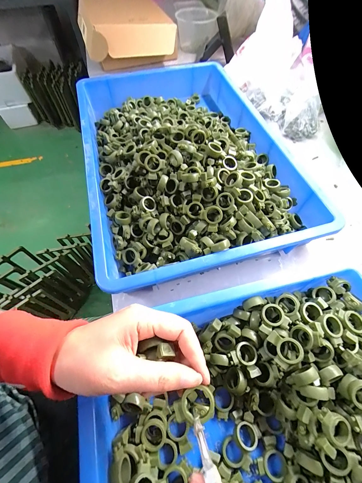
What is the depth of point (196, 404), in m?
0.173
